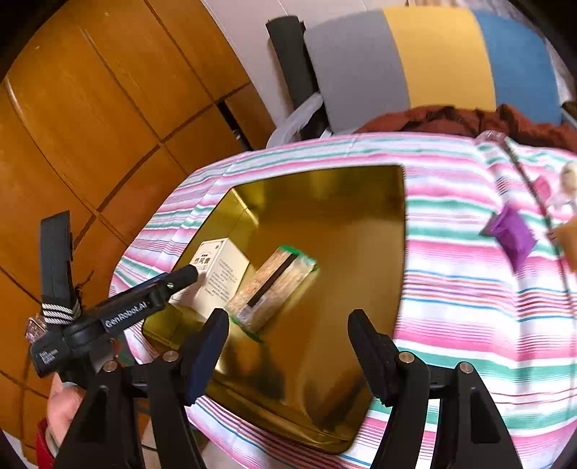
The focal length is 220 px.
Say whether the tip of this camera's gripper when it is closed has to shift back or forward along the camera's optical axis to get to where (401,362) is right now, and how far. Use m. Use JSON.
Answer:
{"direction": "back", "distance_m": 0.057}

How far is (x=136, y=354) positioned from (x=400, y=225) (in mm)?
442

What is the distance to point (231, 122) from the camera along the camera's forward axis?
1016 millimetres

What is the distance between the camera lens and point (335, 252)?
24.7 centimetres

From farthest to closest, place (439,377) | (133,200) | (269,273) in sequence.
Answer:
(133,200)
(269,273)
(439,377)

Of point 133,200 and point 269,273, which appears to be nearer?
point 269,273

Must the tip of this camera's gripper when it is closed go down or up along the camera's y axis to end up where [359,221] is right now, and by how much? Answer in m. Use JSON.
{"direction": "up", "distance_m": 0.075}

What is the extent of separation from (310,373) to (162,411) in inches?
6.11

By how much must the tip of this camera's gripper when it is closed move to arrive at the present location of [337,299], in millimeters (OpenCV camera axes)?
(48, 9, 82)

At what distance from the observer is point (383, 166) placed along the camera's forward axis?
223 millimetres

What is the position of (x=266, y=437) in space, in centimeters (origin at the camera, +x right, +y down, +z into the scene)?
(-1.8, 16.3, 14.5)

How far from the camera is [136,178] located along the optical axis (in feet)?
2.177

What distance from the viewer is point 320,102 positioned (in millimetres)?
778

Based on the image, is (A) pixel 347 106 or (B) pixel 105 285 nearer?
(B) pixel 105 285

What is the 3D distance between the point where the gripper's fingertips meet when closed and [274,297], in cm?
8.9

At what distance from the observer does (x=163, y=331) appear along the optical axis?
255 mm

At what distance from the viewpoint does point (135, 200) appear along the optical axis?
0.672 metres

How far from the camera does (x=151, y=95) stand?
61.2 cm

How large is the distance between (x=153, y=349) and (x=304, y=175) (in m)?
0.342

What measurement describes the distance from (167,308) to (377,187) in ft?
1.031

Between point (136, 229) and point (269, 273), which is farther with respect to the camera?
point (136, 229)

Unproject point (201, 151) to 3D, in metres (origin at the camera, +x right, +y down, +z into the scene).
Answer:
(-0.397, -0.468, 0.898)

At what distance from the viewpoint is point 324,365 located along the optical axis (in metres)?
0.176

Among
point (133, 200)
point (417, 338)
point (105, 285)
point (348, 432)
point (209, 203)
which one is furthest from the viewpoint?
point (133, 200)

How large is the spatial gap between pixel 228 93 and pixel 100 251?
100.1 centimetres

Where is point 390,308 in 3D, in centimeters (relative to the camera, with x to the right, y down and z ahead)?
(9.3, 5.0, 18.0)

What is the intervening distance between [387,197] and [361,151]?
0.145 meters
